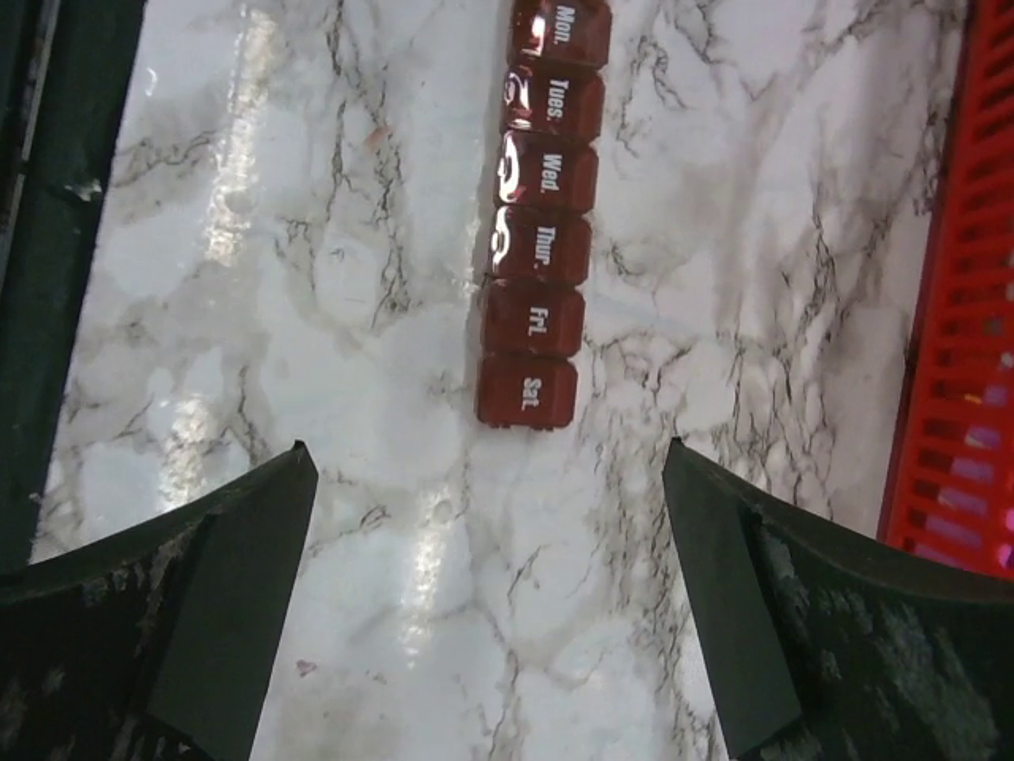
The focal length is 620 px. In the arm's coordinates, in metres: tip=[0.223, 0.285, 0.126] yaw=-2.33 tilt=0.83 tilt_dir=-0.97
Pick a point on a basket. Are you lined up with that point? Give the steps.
Basket: pixel (959, 317)
Spot straight below the gripper: (432, 414)
Offset right in the image ≈ 0.231 m
Offset up in the image ≈ 0.040 m
Image right, in the arm's axes = (cos(yaw), sin(yaw)) = (cos(-2.33), sin(-2.33)) = (-0.688, -0.725)
Image up, in the arm's axes = (-sin(yaw), cos(yaw)) = (0.725, -0.688)
Move = offset right × image right + offset up × image up = 0.231 × (-0.688, -0.725) + 0.040 × (0.725, -0.688) = (-0.130, -0.195) m
Goal = tip + move = (0.223, 0.285) + (-0.130, -0.195) = (0.093, 0.090) m
Length of the move = √((-0.130)² + (-0.195)²) = 0.234 m
Lined up (within 0.02 m)? 0.234 ≥ 0.02, so no
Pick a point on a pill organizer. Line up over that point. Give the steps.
Pill organizer: pixel (539, 222)
Spot straight below the gripper: (432, 414)
Offset right in the image ≈ 0.039 m
Offset up in the image ≈ 0.076 m
Image right, in the arm's axes = (cos(yaw), sin(yaw)) = (cos(-2.33), sin(-2.33)) = (-0.688, -0.725)
Image up, in the arm's axes = (-sin(yaw), cos(yaw)) = (0.725, -0.688)
Move = offset right × image right + offset up × image up = 0.039 × (-0.688, -0.725) + 0.076 × (0.725, -0.688) = (0.028, -0.081) m
Goal = tip + move = (0.223, 0.285) + (0.028, -0.081) = (0.251, 0.204) m
Length of the move = √(0.028² + (-0.081)²) = 0.086 m
Lined up already (within 0.02 m)? 0.086 ≥ 0.02, so no
